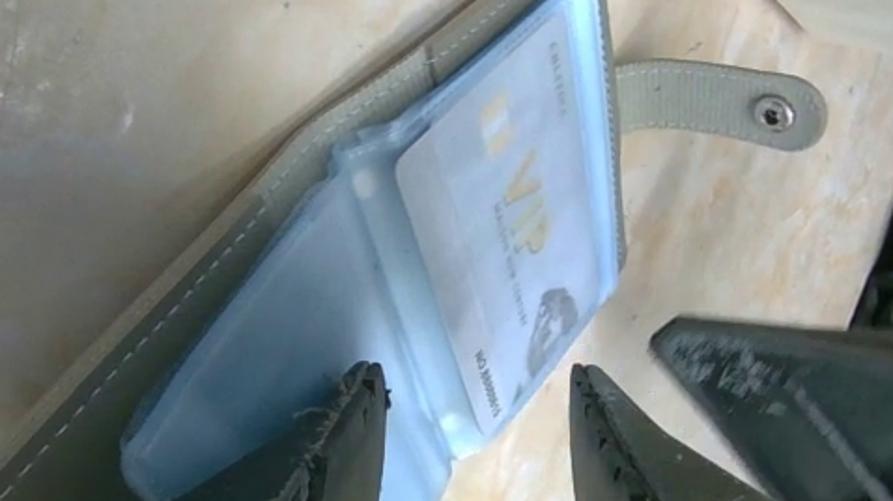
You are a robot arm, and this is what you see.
From the look of it, the pale credit card seen at [492, 172] is 162mm from the camera.
The card holder seen at [45, 485] sits 72mm from the gripper's fingertips.
The lateral move that lines the hand up with the pale credit card seen at [492, 172] is 3mm right.
